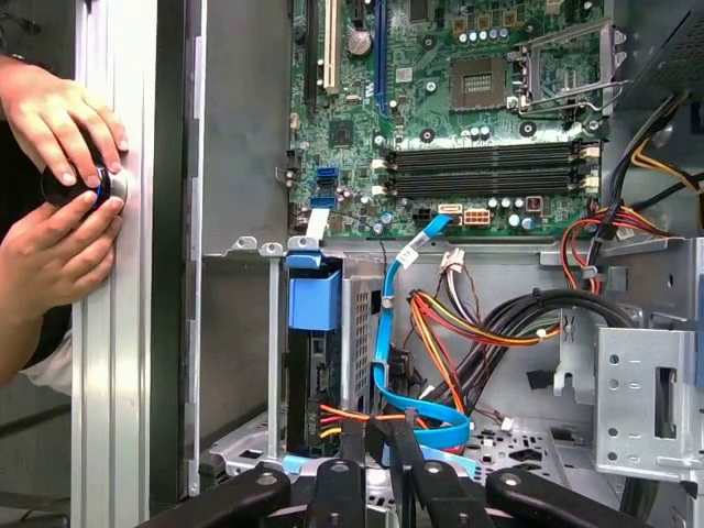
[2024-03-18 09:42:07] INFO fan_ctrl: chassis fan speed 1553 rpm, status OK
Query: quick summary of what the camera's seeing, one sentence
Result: An open desktop computer case with a green motherboard and bundles of cables, a black gripper at the bottom edge, and a person's hands holding a dark round object by a metal rail on the left.
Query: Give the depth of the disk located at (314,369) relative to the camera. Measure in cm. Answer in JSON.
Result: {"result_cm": 22.8}
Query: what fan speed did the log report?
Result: 1553 rpm
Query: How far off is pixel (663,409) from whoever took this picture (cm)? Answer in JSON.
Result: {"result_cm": 17.3}
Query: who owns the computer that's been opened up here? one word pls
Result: Unknown
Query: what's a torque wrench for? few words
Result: Tightening fasteners to a set torque
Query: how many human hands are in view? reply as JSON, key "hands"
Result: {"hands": 2}
